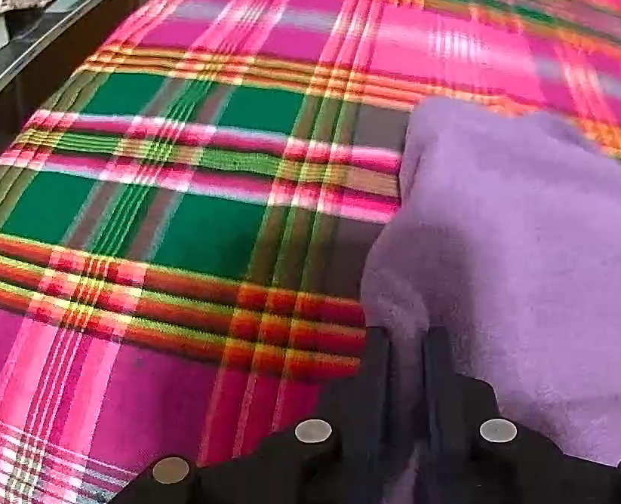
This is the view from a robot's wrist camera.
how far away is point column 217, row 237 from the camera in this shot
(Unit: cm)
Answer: 17.2 cm
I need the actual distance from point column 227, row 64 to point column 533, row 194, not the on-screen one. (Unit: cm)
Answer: 17.5 cm
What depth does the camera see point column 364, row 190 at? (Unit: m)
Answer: 0.187 m
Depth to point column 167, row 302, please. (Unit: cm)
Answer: 15.5 cm
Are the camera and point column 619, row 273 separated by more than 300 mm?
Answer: no
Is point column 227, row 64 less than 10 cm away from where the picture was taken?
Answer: no
